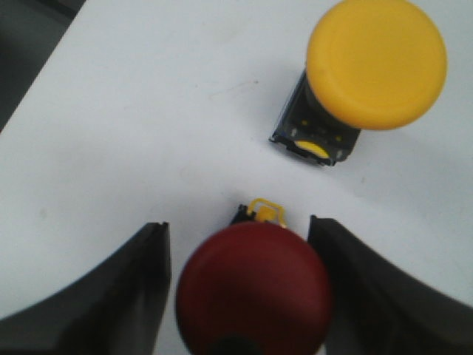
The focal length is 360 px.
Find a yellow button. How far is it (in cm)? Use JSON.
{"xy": [377, 53], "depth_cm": 10.0}
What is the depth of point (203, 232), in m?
0.165
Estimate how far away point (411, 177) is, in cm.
17.4
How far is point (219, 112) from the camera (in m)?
0.174
